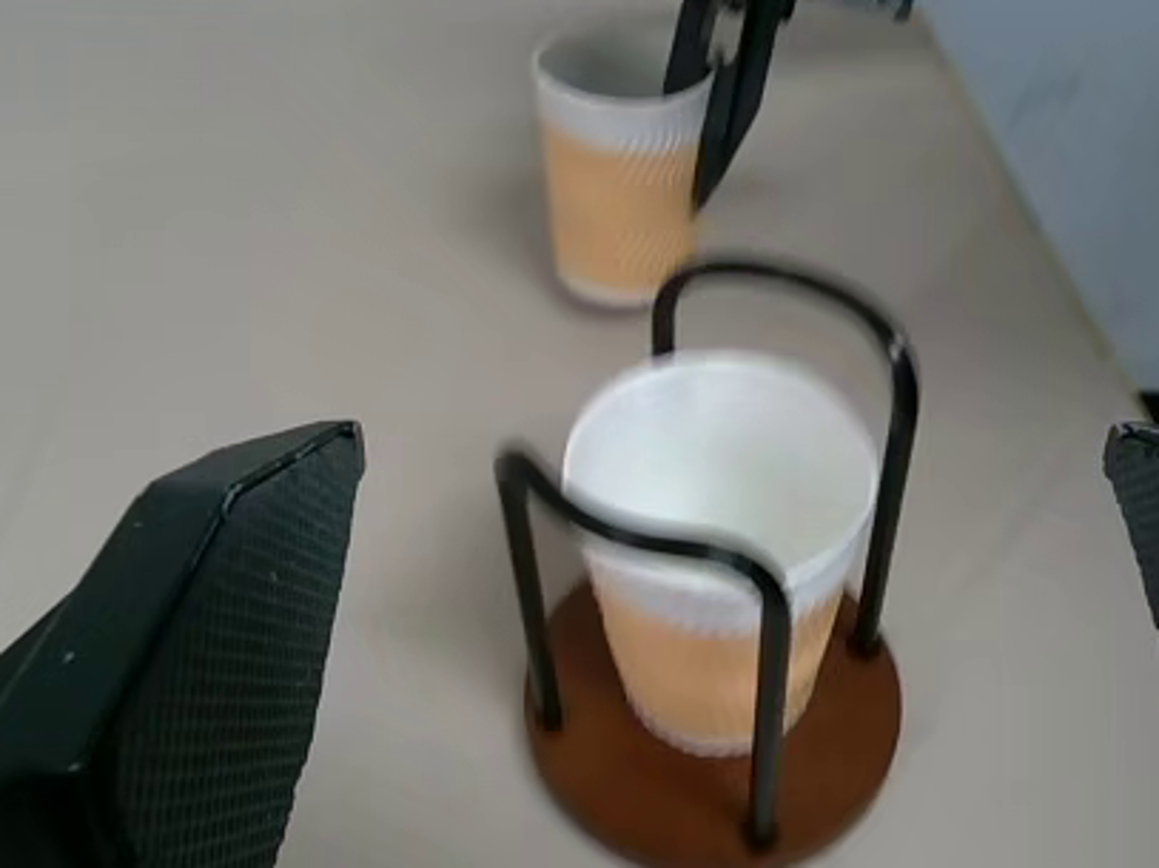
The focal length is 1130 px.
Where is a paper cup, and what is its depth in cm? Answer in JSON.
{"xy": [619, 138], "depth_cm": 38.1}
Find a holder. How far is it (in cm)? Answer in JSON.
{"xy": [625, 772], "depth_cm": 29.2}
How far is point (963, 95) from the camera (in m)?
0.531
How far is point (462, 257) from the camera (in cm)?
46.6
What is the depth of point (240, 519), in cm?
7.6
